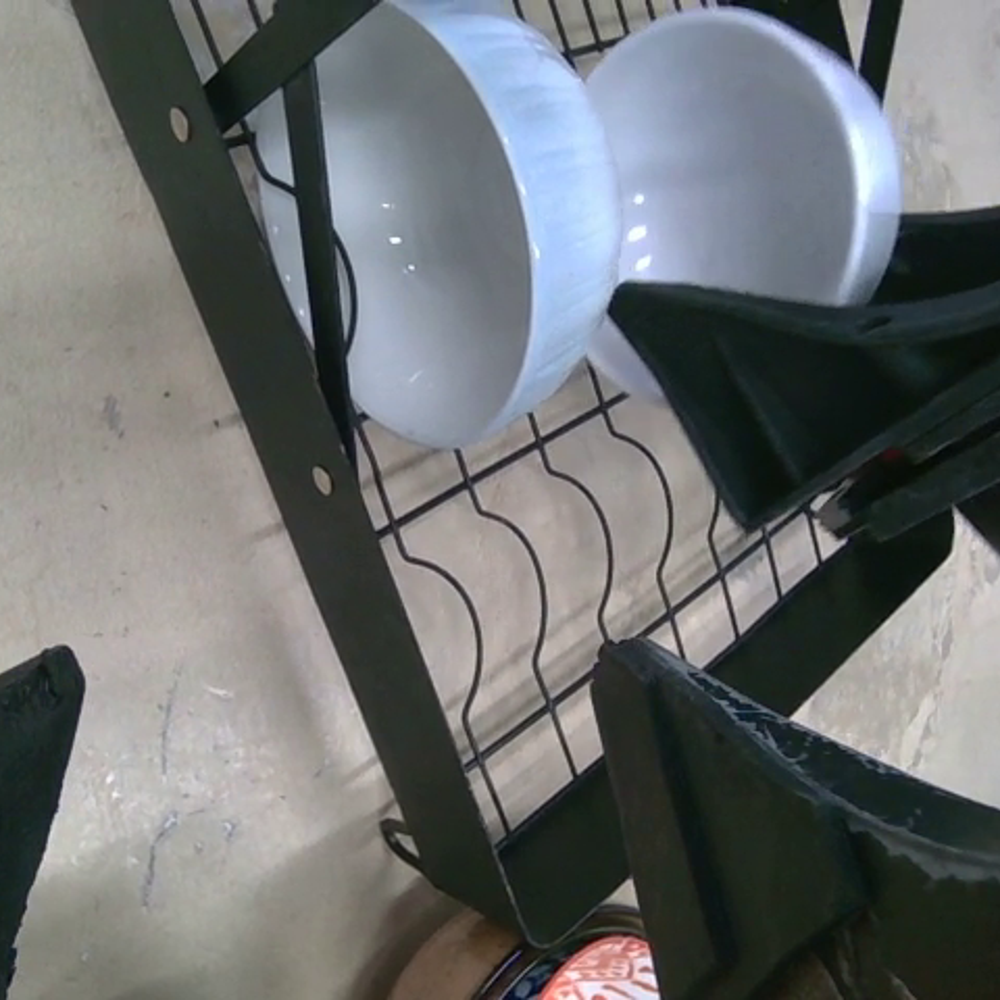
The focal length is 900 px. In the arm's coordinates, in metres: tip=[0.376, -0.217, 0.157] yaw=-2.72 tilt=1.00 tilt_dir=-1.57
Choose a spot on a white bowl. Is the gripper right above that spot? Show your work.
White bowl: at (526, 228)
Where the gripper would land: (116, 608)
Gap right in the image ≈ 0.049 m
Gap up in the image ≈ 0.087 m
Image right, in the arm's axes = (cos(yaw), sin(yaw)) = (cos(-2.72), sin(-2.72)) = (-0.912, -0.409)
Image up, in the arm's axes = (-sin(yaw), cos(yaw)) = (0.409, -0.912)
Move = gap right × image right + gap up × image up = 0.049 × (-0.912, -0.409) + 0.087 × (0.409, -0.912) = (-0.009, -0.099) m
New position = tip + move = (0.376, -0.217) + (-0.009, -0.099) = (0.367, -0.316) m
Length of the move = √((-0.009)² + (-0.099)²) = 0.099 m
Lined up (within 0.02 m)? 0.099 ≥ 0.02, so no
